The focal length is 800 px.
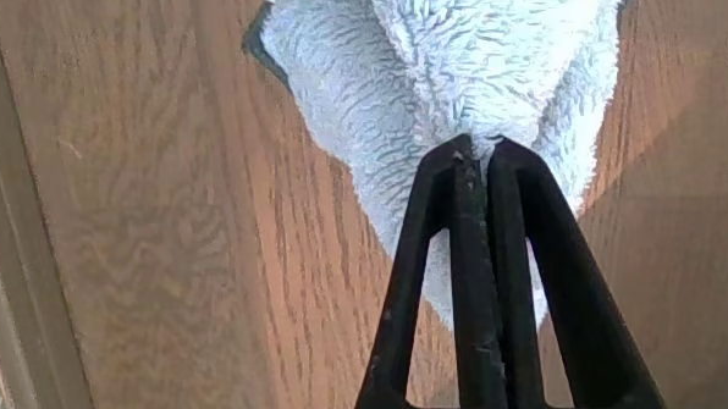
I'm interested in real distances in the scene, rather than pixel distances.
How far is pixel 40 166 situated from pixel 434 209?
0.433m

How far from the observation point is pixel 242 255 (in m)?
0.525

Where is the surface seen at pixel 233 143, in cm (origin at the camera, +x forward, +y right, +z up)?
(49.3, -7.9, 3.7)

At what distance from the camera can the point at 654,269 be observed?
513 millimetres

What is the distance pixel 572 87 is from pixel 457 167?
4.5 cm

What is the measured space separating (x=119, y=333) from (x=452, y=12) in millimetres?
474

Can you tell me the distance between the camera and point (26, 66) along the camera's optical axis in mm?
479

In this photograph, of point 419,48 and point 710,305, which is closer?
point 419,48

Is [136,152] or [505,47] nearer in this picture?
[505,47]

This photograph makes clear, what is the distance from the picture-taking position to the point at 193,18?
46.3 cm

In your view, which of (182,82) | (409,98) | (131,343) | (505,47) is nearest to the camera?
(505,47)

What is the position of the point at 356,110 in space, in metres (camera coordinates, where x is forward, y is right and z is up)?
(0.163, -0.002, 0.019)

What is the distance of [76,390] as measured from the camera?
1.820ft

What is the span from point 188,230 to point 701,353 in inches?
13.99

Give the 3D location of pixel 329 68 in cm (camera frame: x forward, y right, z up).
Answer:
(16.6, -0.7, 2.8)

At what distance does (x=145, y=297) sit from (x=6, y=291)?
3.60 inches

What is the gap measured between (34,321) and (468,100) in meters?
0.442

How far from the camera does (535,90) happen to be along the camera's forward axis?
135 mm

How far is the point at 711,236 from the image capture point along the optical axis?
499 millimetres

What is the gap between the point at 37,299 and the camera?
50.7 centimetres

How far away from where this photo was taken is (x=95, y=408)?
58.0cm

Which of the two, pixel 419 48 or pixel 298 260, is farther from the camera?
pixel 298 260

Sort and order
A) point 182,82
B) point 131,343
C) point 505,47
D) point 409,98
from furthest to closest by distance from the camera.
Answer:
point 131,343, point 182,82, point 409,98, point 505,47
